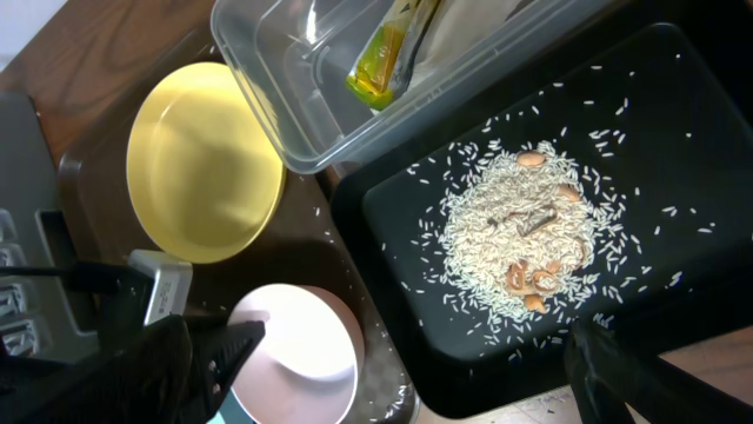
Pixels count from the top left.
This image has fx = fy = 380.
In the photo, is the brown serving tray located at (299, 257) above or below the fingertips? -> Above.
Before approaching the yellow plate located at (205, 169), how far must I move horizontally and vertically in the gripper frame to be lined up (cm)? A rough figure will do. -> left: 17; down: 5
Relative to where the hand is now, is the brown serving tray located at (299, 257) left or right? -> left
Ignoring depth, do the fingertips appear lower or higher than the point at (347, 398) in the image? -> Higher.
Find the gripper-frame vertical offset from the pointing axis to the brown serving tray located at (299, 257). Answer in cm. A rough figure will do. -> down: 11
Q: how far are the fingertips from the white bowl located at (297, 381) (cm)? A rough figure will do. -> 27
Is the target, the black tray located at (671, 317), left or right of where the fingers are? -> right
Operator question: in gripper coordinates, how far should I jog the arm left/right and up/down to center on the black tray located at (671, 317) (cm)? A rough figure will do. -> right: 19; down: 9
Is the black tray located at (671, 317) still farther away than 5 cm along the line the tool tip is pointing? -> Yep.
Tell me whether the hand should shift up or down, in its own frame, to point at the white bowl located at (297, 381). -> down
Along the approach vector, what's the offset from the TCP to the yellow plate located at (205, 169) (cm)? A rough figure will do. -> 28
